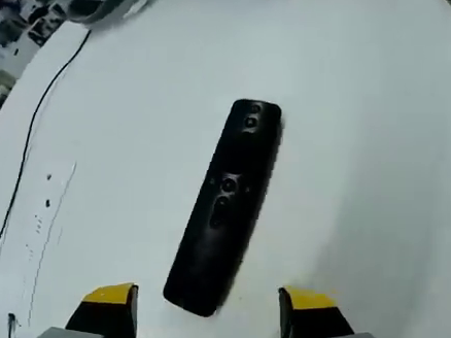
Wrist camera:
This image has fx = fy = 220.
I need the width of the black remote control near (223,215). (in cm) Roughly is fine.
4 cm

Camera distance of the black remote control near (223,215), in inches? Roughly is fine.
5 in

